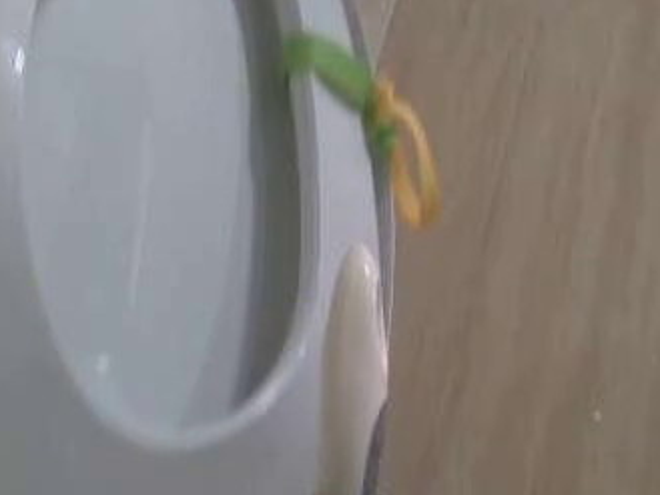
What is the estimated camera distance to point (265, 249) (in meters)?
0.47

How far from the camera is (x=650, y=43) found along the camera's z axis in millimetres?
809

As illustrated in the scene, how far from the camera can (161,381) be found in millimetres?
401

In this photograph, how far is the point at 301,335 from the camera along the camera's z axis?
404 millimetres

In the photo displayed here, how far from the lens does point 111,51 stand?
0.40 meters

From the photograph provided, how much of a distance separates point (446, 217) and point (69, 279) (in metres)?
0.61

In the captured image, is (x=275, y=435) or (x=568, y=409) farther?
(x=568, y=409)

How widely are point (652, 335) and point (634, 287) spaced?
4.7cm

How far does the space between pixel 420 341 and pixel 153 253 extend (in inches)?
19.32

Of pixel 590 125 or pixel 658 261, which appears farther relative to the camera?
pixel 590 125

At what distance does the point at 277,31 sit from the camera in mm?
485

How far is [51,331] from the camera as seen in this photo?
0.908ft

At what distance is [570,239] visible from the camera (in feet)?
2.53

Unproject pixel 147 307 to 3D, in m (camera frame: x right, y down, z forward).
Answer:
(-0.113, 0.028, 0.399)

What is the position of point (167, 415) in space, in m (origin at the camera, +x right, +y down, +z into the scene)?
(-0.102, 0.079, 0.401)

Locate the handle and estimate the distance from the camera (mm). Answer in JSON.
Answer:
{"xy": [352, 361], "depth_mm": 212}

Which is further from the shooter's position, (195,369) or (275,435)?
(195,369)
